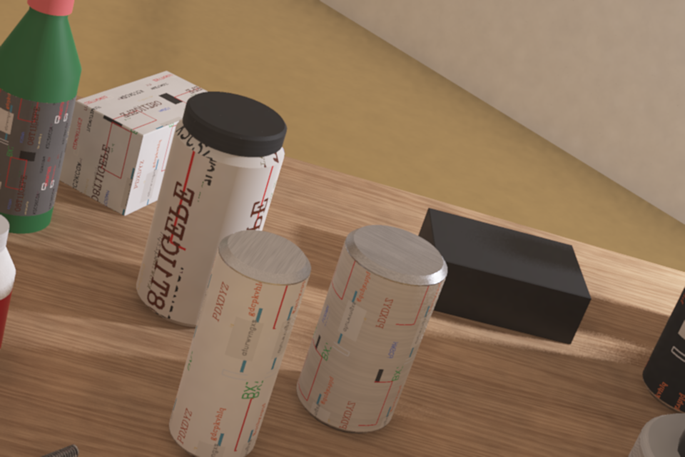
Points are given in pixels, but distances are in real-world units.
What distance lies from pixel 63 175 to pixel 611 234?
2450mm

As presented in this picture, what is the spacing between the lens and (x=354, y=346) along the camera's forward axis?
2.448ft

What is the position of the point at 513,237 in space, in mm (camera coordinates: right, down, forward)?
(140, 7, 998)

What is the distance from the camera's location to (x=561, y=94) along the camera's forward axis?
11.947ft

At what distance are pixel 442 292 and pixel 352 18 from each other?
3318 mm

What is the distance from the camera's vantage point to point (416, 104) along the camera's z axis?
143.28 inches

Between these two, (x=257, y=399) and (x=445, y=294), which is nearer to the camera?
(x=257, y=399)

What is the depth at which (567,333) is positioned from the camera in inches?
37.72

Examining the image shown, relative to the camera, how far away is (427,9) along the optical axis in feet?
12.93

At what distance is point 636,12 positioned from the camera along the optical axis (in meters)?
3.43

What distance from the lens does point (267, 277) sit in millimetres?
655

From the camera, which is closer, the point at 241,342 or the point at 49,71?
the point at 241,342

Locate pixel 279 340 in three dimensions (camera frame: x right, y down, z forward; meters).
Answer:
(-0.035, 0.063, 0.682)

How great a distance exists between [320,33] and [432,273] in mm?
3281

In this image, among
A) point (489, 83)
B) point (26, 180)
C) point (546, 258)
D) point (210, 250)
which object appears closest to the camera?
point (210, 250)

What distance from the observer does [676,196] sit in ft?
11.26

